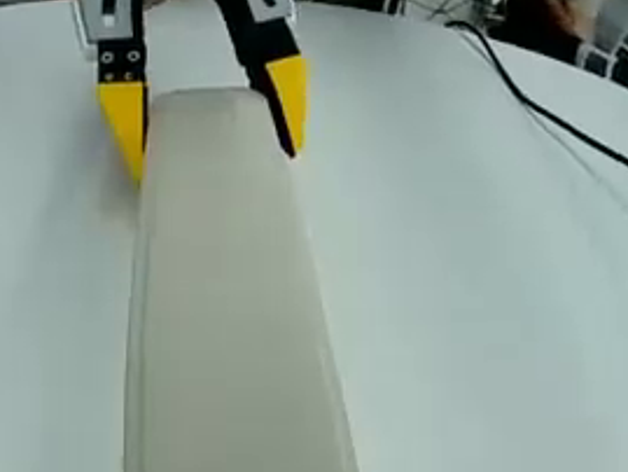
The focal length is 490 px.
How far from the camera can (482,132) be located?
37.8 cm

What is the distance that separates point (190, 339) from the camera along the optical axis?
12.3 cm

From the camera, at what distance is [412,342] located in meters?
0.205

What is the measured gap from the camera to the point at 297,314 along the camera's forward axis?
0.133 meters

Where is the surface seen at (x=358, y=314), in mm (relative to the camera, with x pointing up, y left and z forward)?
(-33, -19, 210)

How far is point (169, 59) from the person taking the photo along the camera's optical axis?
36.9cm

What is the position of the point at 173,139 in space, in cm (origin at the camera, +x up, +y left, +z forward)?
(4.1, 5.6, 19.3)

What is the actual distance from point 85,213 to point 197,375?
0.144 m

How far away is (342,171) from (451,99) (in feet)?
0.606

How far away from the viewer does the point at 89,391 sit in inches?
6.17

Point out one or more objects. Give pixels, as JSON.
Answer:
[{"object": "black cable", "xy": [601, 146]}]

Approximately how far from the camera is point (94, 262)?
201 mm

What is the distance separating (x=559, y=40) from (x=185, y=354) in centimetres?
219.3

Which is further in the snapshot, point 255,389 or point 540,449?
point 540,449

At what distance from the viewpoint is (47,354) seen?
0.538ft

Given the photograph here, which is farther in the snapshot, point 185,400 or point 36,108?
point 36,108

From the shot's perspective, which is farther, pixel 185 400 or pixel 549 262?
pixel 549 262
